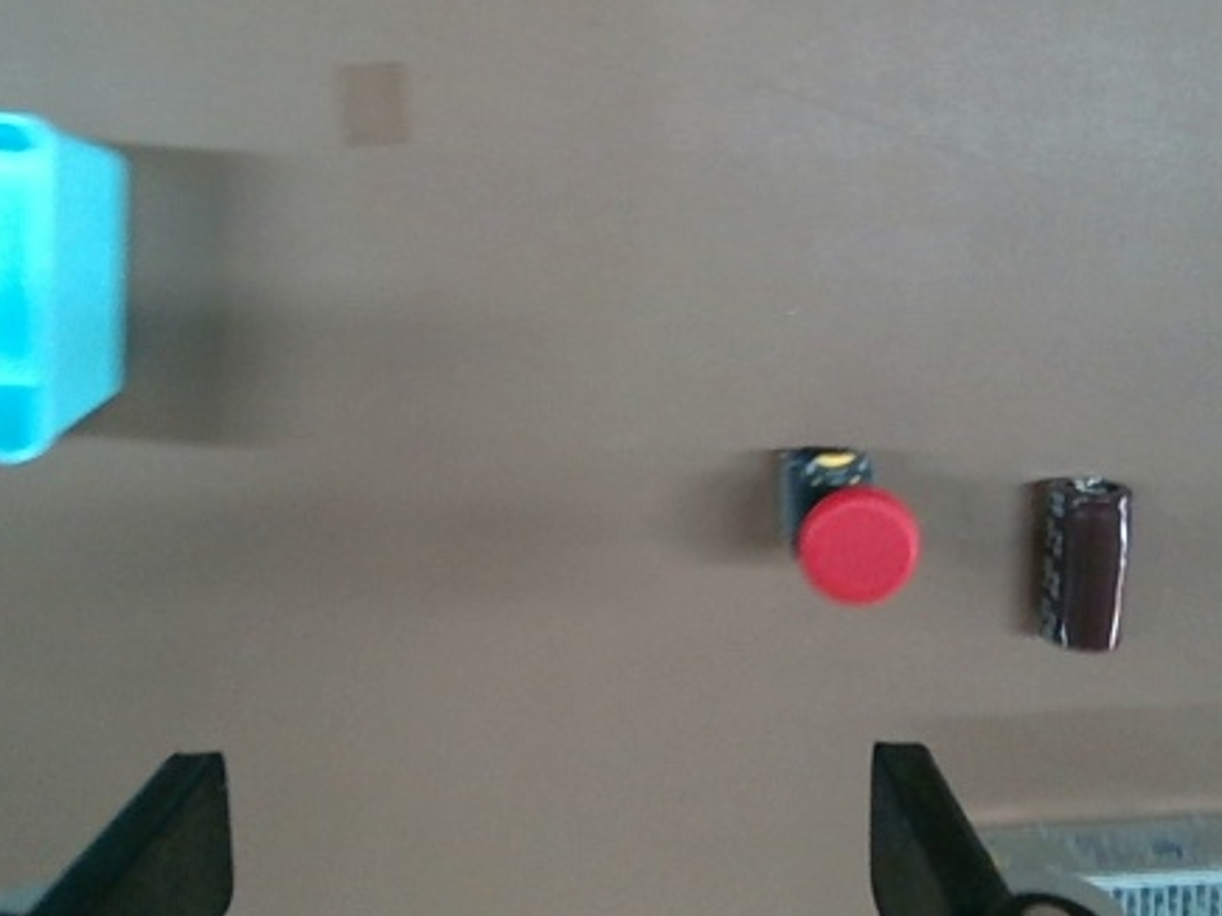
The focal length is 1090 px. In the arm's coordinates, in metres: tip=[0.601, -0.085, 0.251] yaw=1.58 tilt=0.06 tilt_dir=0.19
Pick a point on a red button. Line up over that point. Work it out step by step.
Red button: at (861, 538)
Going straight down, the gripper lands at: (589, 424)
Offset right in the image ≈ 0.087 m
Offset up in the image ≈ -0.023 m
Image right, in the arm's axes = (cos(yaw), sin(yaw)) = (cos(1.58), sin(1.58)) = (-0.009, 1.000)
Image up, in the arm's axes = (-sin(yaw), cos(yaw)) = (-1.000, -0.009)
Move = offset right × image right + offset up × image up = 0.087 × (-0.009, 1.000) + (-0.023) × (-1.000, -0.009) = (0.022, 0.087) m
Goal = tip + move = (0.601, -0.085) + (0.022, 0.087) = (0.623, 0.002) m
Distance to move = √(0.022² + 0.087²) = 0.090 m
Lined up before the move (within 0.02 m)? 0.090 ≥ 0.02, so no
